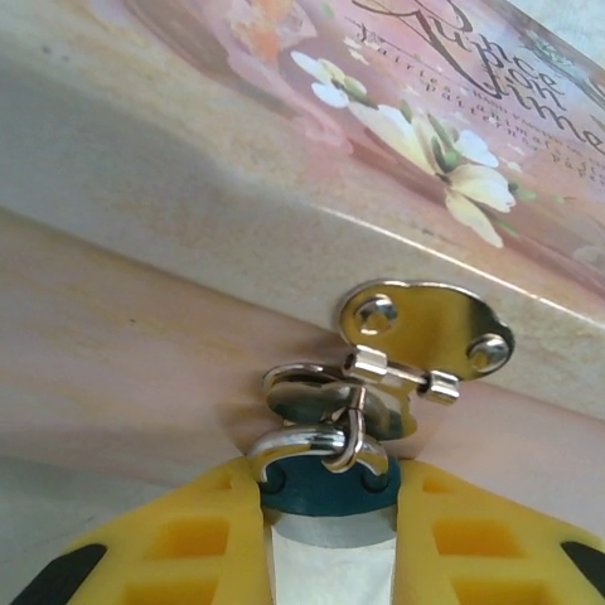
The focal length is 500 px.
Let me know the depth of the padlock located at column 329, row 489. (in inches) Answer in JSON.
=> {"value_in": 3.3}
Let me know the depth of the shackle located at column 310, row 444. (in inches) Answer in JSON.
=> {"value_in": 3.0}
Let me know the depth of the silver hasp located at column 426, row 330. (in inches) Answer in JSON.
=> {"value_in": 2.5}
